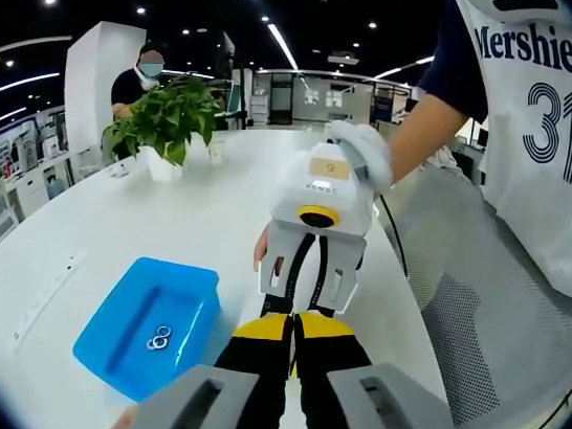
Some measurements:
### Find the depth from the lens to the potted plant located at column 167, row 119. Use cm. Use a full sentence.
In camera coordinates, the potted plant located at column 167, row 119 has a depth of 49.2 cm.

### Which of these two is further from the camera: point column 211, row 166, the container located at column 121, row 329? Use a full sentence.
Ranking point column 211, row 166 and the container located at column 121, row 329 by depth, the farther comes out as point column 211, row 166.

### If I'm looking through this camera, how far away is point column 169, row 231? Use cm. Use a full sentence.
Point column 169, row 231 appears at a camera distance of 39.1 cm.

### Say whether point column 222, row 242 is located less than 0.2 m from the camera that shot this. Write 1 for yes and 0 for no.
0

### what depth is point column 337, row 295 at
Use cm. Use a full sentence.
The camera sees point column 337, row 295 at a depth of 16.8 cm.

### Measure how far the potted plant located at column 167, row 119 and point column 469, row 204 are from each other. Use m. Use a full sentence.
The potted plant located at column 167, row 119 and point column 469, row 204 are 0.692 m apart.

